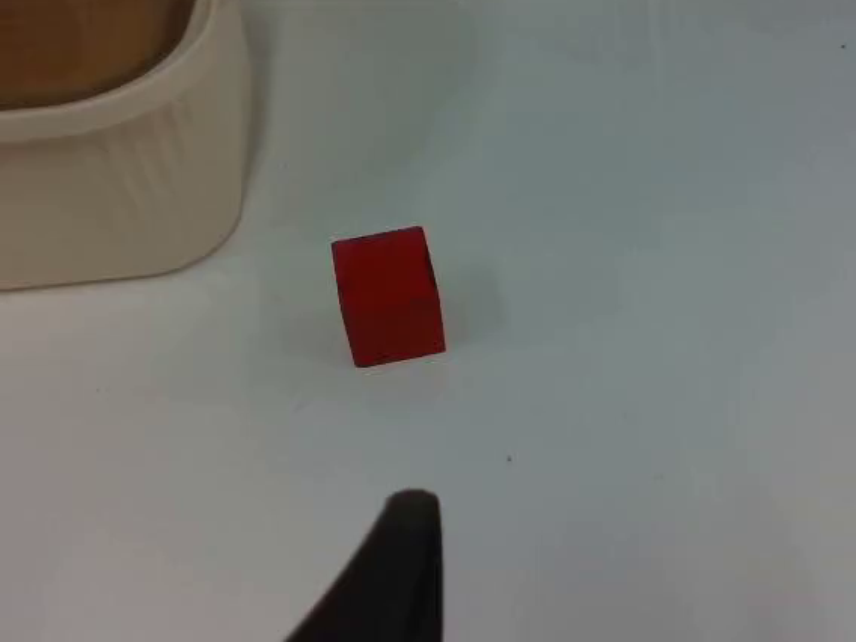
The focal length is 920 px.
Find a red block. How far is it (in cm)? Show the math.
Pixel: (388, 296)
Edge pixels: (377, 234), (400, 360)
Size in pixels = √((400 - 377)² + (360 - 234)²) = 128 px
Physical size ≈ 6.7 cm
Distance from the camera = focal length × physical size / size in pixels = 920 × 6.7 / 128 = 48.2 cm
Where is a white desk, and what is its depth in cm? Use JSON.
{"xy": [710, 296], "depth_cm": 50.5}
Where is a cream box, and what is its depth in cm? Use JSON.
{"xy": [130, 175], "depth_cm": 47.4}
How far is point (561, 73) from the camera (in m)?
0.647
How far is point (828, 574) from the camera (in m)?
0.397
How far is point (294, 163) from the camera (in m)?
0.594
